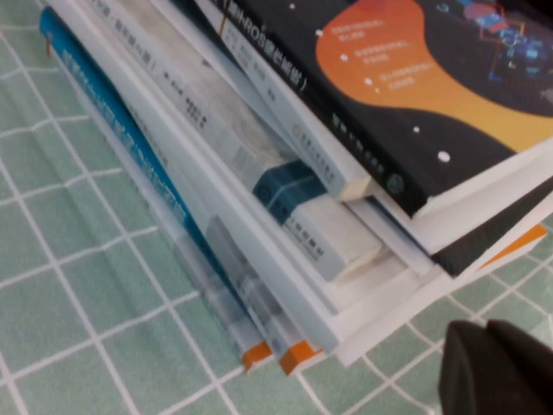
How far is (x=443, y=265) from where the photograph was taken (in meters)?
0.196

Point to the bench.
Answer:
[79,286]

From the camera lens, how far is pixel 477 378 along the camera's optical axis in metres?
0.088

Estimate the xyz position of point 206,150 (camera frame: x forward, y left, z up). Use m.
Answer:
(0.203, 0.025, 0.025)

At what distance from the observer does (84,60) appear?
0.857 ft

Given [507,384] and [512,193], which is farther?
[512,193]

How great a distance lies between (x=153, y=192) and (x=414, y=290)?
0.132 m

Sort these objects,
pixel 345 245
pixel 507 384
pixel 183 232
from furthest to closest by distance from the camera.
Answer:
1. pixel 183 232
2. pixel 345 245
3. pixel 507 384

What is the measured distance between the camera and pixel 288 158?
193 mm

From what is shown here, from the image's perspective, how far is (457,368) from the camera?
0.342 ft

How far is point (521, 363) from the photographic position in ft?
0.303

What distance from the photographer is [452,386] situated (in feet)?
0.355

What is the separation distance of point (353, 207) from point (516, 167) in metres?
0.066

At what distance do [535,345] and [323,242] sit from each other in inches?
3.46

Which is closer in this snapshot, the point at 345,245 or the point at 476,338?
the point at 476,338

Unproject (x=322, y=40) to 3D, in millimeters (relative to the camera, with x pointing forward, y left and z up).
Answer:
(194, -20, 64)

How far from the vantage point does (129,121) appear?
9.85 inches
